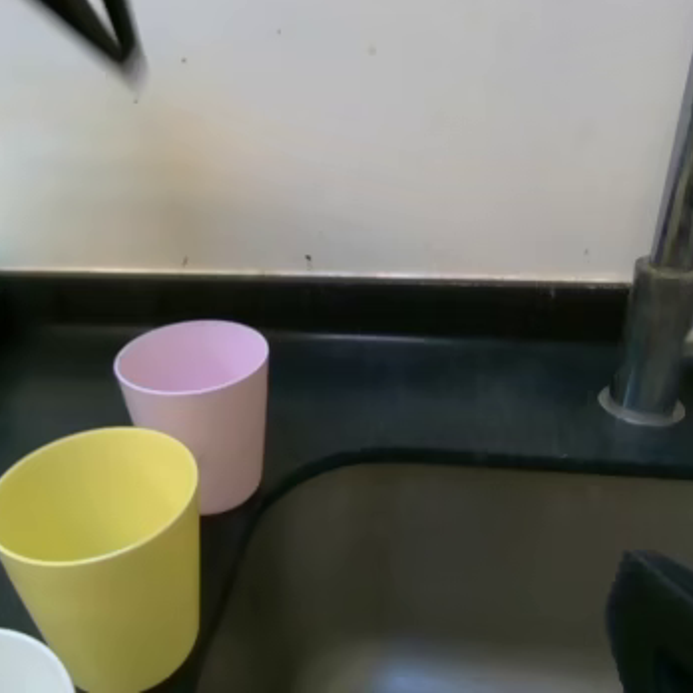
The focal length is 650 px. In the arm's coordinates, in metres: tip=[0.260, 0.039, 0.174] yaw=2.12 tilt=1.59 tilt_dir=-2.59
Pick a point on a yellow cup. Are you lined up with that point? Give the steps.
Yellow cup: at (90, 510)
Spot straight below the gripper: below the image
Error right in the image ≈ -0.098 m
Error up in the image ≈ 0.136 m
Image right, in the arm's axes = (cos(yaw), sin(yaw)) = (cos(2.12), sin(2.12)) = (-0.522, 0.853)
Image up, in the arm's axes = (-sin(yaw), cos(yaw)) = (-0.853, -0.522)
Move = error right × image right + error up × image up = -0.098 × (-0.522, 0.853) + 0.136 × (-0.853, -0.522) = (-0.065, -0.155) m
Target = tip + move = (0.260, 0.039) + (-0.065, -0.155) = (0.195, -0.116) m
Length of the move = √((-0.065)² + (-0.155)²) = 0.168 m
Lined up (within 0.02 m)? 0.168 ≥ 0.02, so no
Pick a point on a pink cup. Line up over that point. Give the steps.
Pink cup: at (192, 367)
Spot straight below the gripper: below the image
Error right in the image ≈ -0.071 m
Error up in the image ≈ 0.248 m
Image right, in the arm's axes = (cos(yaw), sin(yaw)) = (cos(2.12), sin(2.12)) = (-0.522, 0.853)
Image up, in the arm's axes = (-sin(yaw), cos(yaw)) = (-0.853, -0.522)
Move = error right × image right + error up × image up = -0.071 × (-0.522, 0.853) + 0.248 × (-0.853, -0.522) = (-0.174, -0.190) m
Target = tip + move = (0.260, 0.039) + (-0.174, -0.190) = (0.086, -0.151) m
Length of the move = √((-0.174)² + (-0.190)²) = 0.258 m
Lined up already (within 0.02 m)? 0.258 ≥ 0.02, so no
